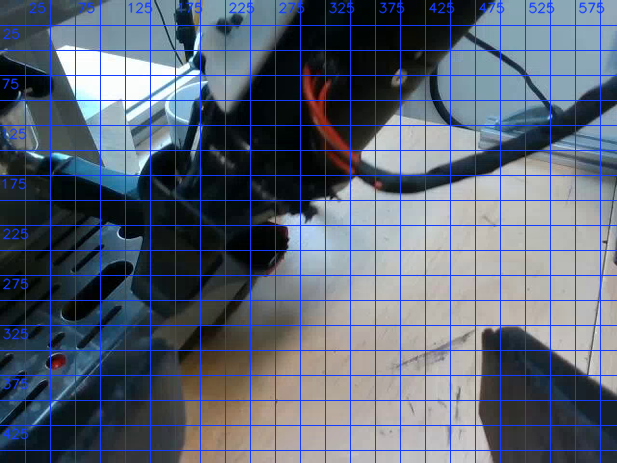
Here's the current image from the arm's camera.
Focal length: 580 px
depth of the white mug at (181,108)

0.501 m.

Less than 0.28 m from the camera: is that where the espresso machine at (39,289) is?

No.

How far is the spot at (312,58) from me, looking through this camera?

0.190 m.

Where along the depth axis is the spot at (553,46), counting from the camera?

1.065 m.

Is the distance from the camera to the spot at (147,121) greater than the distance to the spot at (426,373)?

Yes.

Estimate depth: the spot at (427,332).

0.417 m.

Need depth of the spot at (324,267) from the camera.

0.469 m.

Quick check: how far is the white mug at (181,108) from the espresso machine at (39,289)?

0.204 m.

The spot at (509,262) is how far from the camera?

0.473 m.

